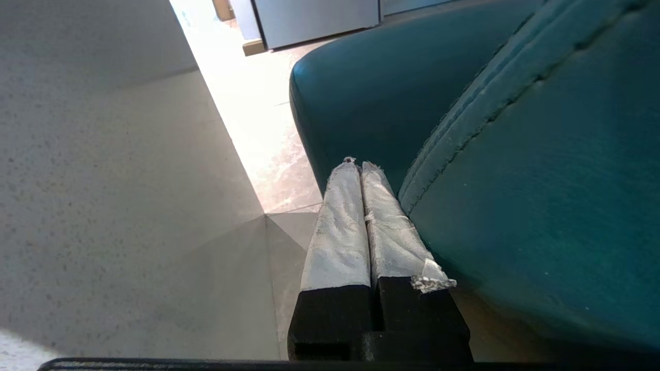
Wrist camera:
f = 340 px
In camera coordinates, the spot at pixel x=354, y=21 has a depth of 6.6 ft.
